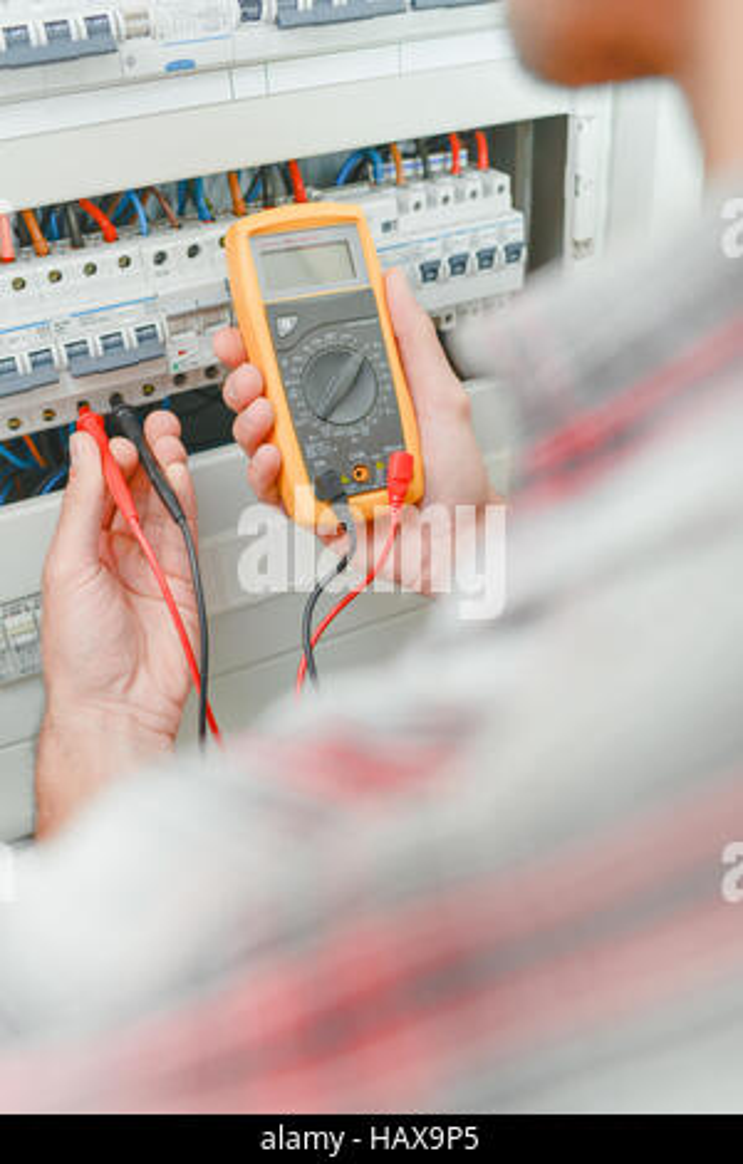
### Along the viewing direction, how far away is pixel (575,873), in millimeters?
Close to 406 mm.

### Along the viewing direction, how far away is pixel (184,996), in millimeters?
Close to 417 mm.

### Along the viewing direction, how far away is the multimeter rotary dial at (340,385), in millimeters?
Close to 779 mm.

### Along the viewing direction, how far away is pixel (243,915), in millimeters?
Close to 413 mm.

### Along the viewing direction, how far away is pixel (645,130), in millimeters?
Close to 824 mm.

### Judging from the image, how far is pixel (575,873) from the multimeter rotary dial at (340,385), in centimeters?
About 42.4 cm apart.

